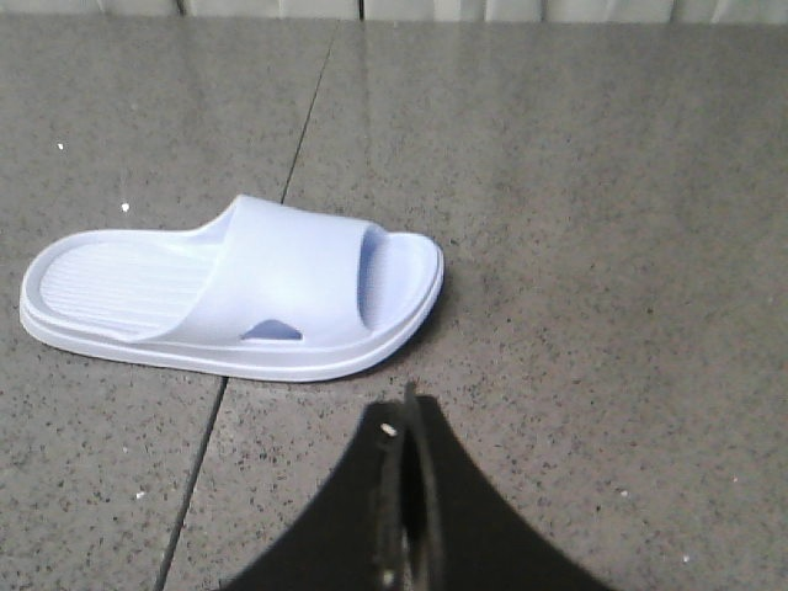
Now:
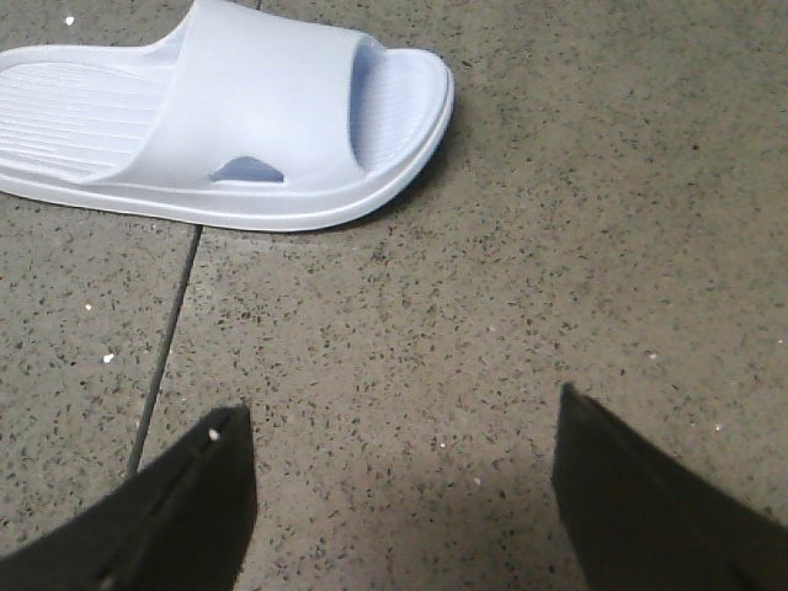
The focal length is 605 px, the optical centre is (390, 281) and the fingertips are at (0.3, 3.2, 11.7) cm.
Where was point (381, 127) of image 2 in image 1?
[383, 294]
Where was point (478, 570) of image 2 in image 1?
out of view
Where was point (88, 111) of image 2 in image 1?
[140, 282]
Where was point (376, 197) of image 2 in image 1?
[379, 352]
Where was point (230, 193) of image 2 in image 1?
[255, 349]
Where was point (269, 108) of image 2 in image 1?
[293, 281]
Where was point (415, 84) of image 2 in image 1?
[412, 260]
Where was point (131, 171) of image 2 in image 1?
[175, 332]
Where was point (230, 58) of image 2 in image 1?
[264, 242]
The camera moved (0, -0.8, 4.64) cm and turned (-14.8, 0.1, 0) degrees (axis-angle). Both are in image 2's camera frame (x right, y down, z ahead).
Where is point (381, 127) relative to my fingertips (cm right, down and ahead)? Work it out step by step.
Match in image 1: (383, 294)
Lens distortion: small
Without the rotation = (383, 294) rotated by (14.8, -0.1, 0) degrees = (382, 135)
Shift in y = 135 − 127 = 8 px, too small to triangulate
Depth ≈ 28.4 cm
Right of the camera = (x − centre x) × depth ÷ focal length = (381 − 390) × 28.4 ÷ 605 = -0.4 cm
Down from the camera = (y − centre y) × depth ÷ focal length = (127 − 281) × 28.4 ÷ 605 = -7.2 cm
Offset = (right, down, depth) − fingertips = (-0.4, -7.2, 28.4) − (0.3, 3.2, 11.7) = (-0.7, -10.4, 16.7) cm
Between the fingers? no
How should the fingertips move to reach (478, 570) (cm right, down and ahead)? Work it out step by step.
Match in image 1: out of view, so can't triangulate
Depth ≈ 20.8 cm
Right of the camera = (x − centre x) × depth ÷ focal length = (478 − 390) × 20.8 ÷ 605 = 3.0 cm
Down from the camera = (y − centre y) × depth ÷ focal length = (570 − 281) × 20.8 ÷ 605 = 9.9 cm
Offset = (right, down, depth) − fingertips = (3.0, 9.9, 20.8) − (0.3, 3.2, 11.7) = (2.7, 6.7, 9.1) cm
Between the fingers? no
